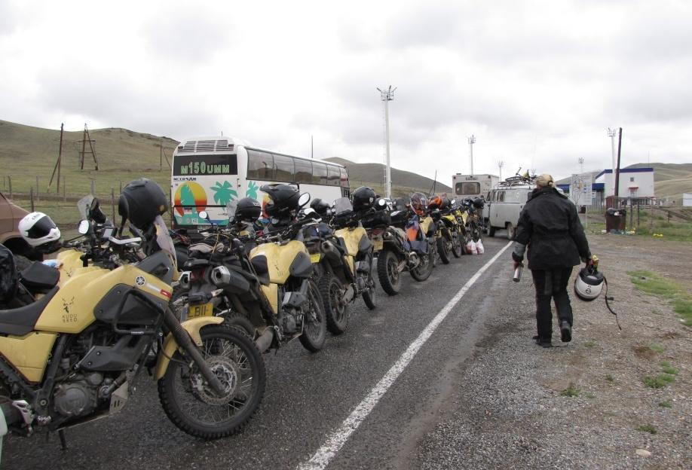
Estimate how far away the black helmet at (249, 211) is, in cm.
516.8
